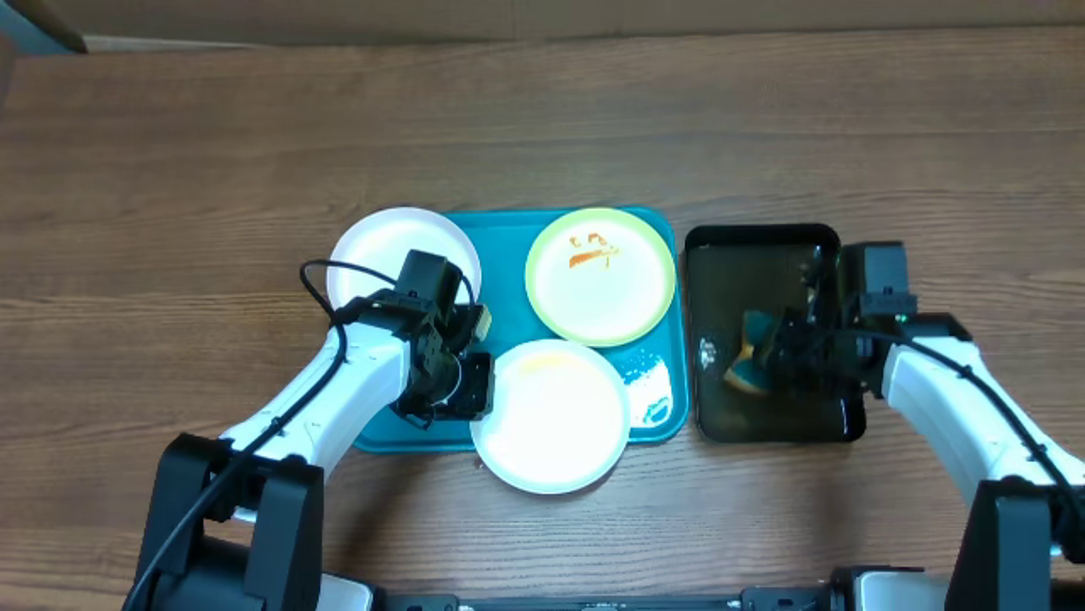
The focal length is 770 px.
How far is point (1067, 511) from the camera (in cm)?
45.1
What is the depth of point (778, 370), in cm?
78.3
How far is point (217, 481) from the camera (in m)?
0.475
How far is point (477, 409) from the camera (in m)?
0.778
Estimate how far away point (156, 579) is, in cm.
44.9
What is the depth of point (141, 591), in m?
0.443
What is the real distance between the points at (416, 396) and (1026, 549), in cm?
51.3
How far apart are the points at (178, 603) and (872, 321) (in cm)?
54.2
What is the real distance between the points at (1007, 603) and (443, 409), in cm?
51.5
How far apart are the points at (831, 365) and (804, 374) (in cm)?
4.9
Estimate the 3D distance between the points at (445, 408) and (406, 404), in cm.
4.8
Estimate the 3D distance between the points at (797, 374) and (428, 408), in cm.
38.0
